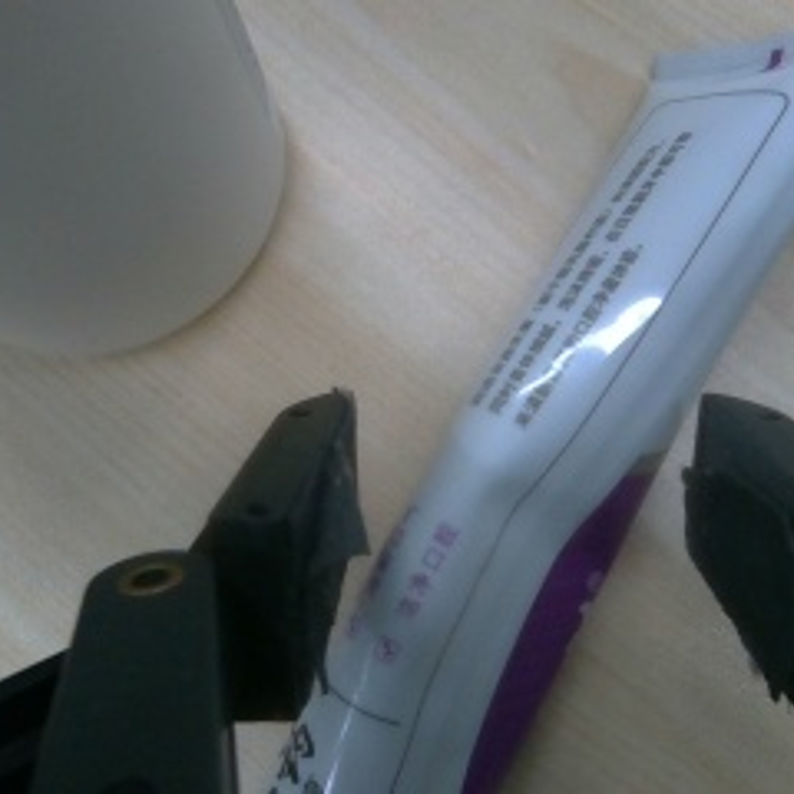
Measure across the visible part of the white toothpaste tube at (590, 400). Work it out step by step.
Actual span ≈ 2.7 cm
Endpoints: (505, 353), (667, 442)
Apparent span = √((667 - 505)² + (442 - 353)²) = 185 px
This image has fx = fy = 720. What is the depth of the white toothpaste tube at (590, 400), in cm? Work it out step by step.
Distance = focal length · actual span / apparent span = 720 · 2.7 / 185 = 10.5 cm
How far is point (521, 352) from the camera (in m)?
0.11
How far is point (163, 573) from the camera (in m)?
0.07
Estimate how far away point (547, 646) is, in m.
0.11
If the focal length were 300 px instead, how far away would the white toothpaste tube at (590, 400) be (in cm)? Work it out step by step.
Distance = focal length · actual span / apparent span = 300 · 2.7 / 185 = 4.4 cm
